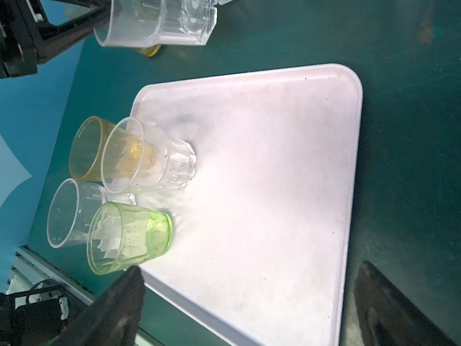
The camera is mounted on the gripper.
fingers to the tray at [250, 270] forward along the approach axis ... 4 inches
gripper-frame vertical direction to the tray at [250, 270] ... down
